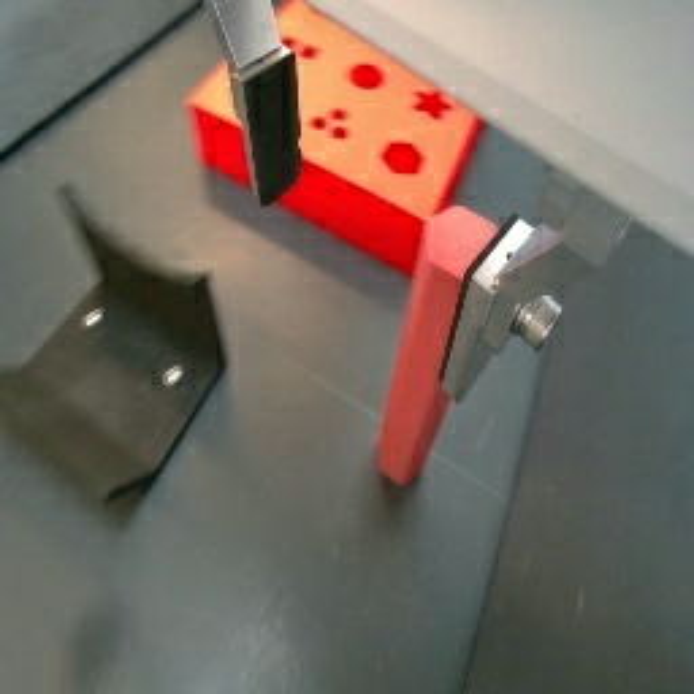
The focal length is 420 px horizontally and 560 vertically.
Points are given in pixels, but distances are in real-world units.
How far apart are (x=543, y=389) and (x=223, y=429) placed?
229 mm

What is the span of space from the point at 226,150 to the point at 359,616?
1.014 feet

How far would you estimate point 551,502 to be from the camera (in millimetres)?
251

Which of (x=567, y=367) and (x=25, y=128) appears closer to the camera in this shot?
(x=567, y=367)

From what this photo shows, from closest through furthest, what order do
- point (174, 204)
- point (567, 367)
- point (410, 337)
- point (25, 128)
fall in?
point (410, 337)
point (567, 367)
point (174, 204)
point (25, 128)

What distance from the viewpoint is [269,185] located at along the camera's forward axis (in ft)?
0.543

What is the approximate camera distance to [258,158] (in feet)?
0.513

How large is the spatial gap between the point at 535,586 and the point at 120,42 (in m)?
0.558

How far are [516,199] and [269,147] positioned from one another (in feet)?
1.077

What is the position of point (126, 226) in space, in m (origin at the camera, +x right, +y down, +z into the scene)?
(-0.187, -0.079, 0.369)

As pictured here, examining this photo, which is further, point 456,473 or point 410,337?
point 456,473

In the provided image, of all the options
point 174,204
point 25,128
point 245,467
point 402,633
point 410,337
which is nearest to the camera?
point 410,337

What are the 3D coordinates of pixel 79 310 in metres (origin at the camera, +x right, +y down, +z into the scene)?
(-0.197, -0.021, 0.318)

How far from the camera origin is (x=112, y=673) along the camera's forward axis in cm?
22.6

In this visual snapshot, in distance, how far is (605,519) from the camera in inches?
8.82

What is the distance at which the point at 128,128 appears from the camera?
0.428m

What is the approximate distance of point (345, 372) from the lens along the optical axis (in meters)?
0.316

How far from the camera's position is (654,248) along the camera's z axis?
0.308m

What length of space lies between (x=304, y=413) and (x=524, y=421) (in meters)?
0.159

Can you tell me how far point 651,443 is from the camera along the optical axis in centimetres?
23.0

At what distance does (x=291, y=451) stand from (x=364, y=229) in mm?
155

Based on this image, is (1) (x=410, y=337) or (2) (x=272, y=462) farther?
(2) (x=272, y=462)

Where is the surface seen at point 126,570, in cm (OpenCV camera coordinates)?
(-12.6, 9.9, 24.8)
